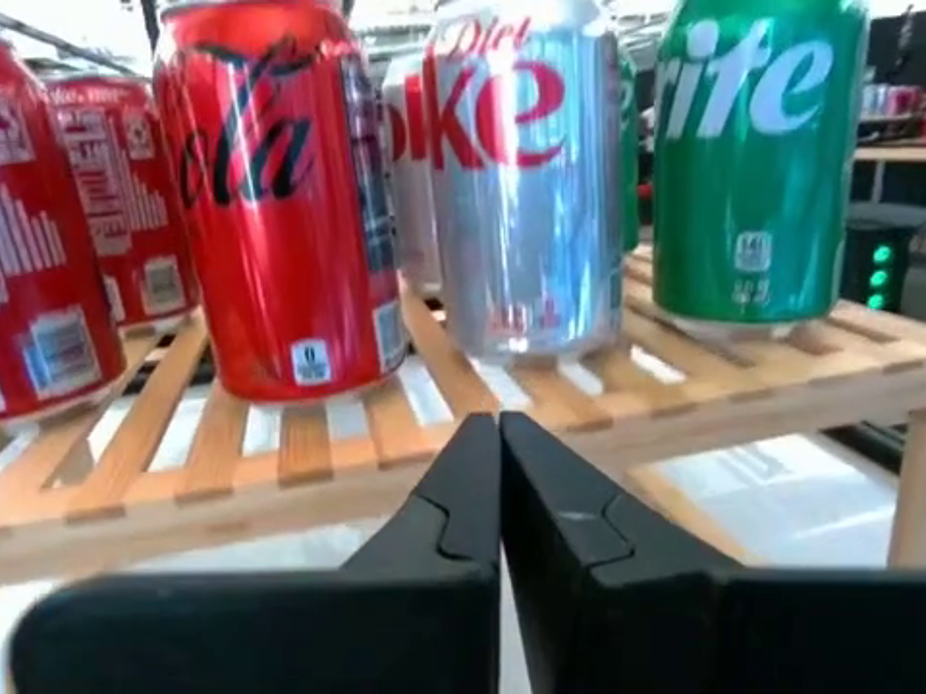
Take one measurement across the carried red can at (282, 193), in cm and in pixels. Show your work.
Real span ≈ 5.9 cm
Edge pixels: (187, 215), (383, 171)
Span in pixels = sqrt((383 - 187)^2 + (215 - 171)^2) = 201 px
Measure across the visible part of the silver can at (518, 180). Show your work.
Real span ≈ 6.0 cm
Edge pixels: (433, 180), (616, 180)
Span in pixels = 616 - 433 = 183 px
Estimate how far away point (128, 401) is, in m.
0.262
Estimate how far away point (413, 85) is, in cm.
30.5
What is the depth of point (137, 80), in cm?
30.0
